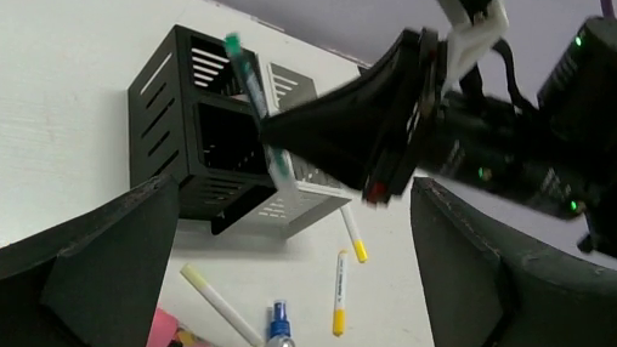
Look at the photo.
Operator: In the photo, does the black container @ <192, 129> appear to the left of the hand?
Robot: yes
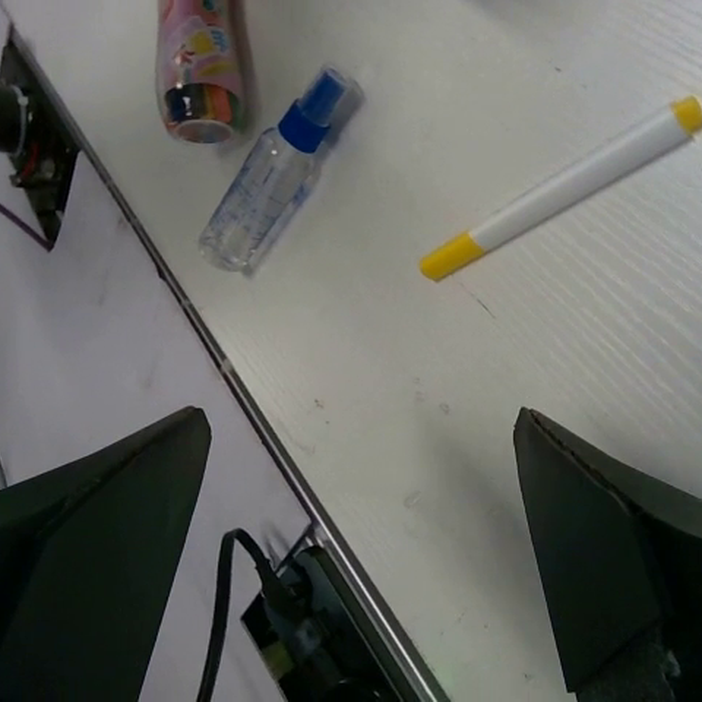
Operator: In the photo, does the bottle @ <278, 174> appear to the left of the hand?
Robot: yes
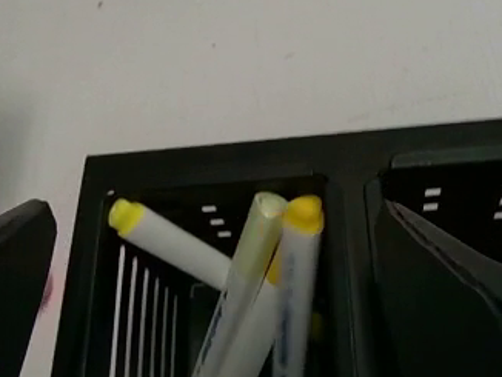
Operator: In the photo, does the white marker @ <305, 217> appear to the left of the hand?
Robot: no
